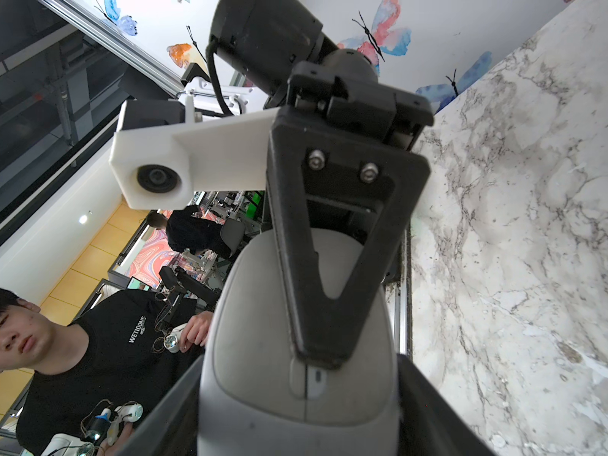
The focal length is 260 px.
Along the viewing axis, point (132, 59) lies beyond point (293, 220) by 21.1 in.
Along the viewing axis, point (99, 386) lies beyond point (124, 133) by 22.2 in.
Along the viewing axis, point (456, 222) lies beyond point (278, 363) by 12.0 in.
